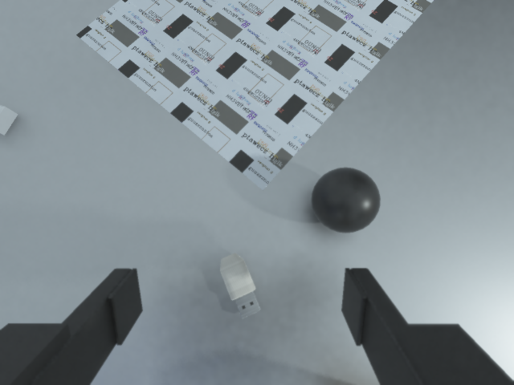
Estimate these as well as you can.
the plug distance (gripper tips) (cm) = 3
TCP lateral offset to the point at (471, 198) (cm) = right: 15
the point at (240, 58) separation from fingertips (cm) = 18
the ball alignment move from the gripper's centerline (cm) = right: 6, up: 4
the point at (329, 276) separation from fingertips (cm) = 7
